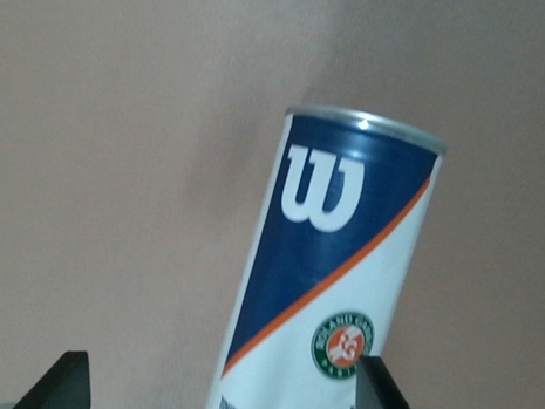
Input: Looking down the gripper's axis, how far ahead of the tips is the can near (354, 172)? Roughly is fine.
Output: 2 cm
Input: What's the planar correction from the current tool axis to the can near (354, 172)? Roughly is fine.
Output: 5 cm to the right, 8 cm up
